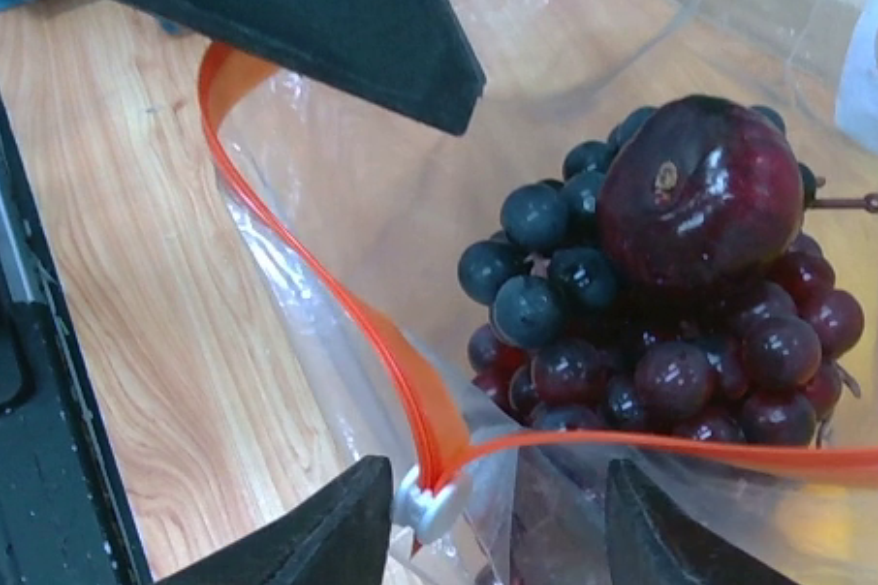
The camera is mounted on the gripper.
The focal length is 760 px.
What width must the gripper clear to close on the dark red-brown pear-shaped fruit (meters)?
0.048 metres.

What depth does the camera see the dark red-brown pear-shaped fruit at (meters)?
0.169 metres.

